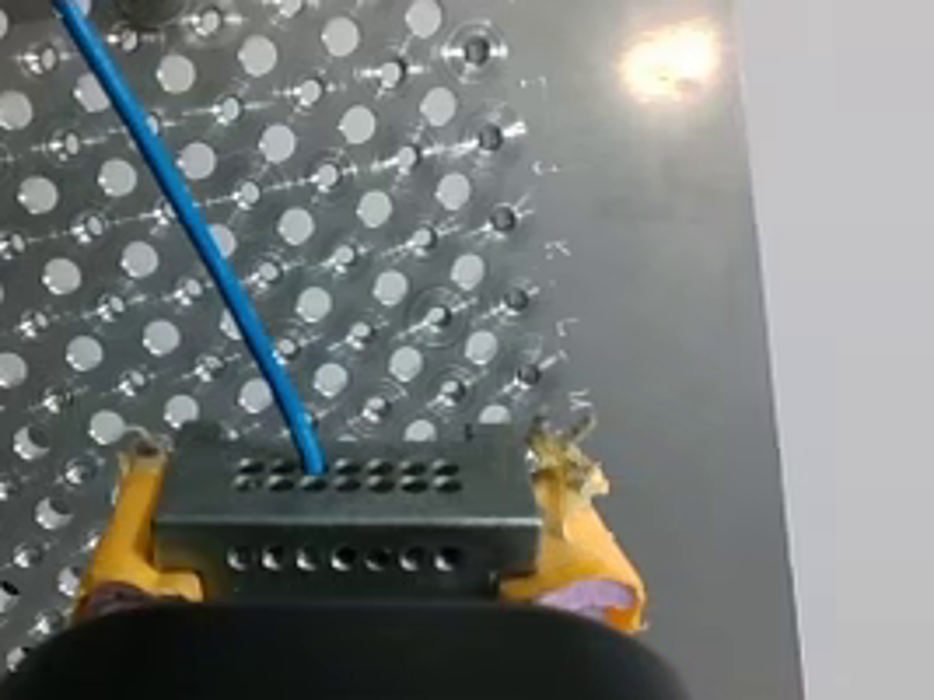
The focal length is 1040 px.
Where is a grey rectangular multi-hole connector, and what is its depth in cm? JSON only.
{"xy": [414, 523], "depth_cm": 11.7}
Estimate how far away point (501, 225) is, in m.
0.266
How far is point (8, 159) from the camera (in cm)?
25.7
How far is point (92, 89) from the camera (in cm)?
25.2
